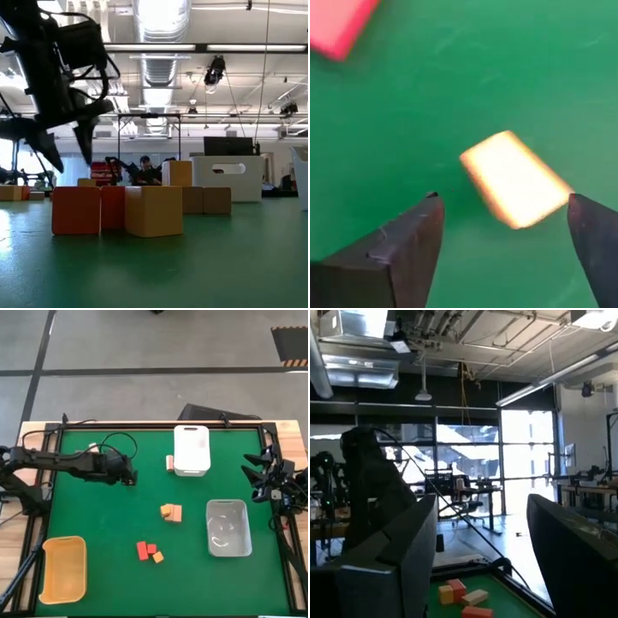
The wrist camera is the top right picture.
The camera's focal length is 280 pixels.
**Question:** How far away along the pointing direction is the red block at (x=326, y=24) from the gripper fingertips? Use m.
**Answer:** 0.071 m along the approach axis.

**Question:** wrist cam: the red block at (x=326, y=24) above or below the jaws' center line, how far
Use m.
**Answer:** About 0.072 m up.

**Question:** how far left-right is the red block at (x=326, y=24) relative to the hand
Use m.
**Answer:** Best guess: 0.097 m left.

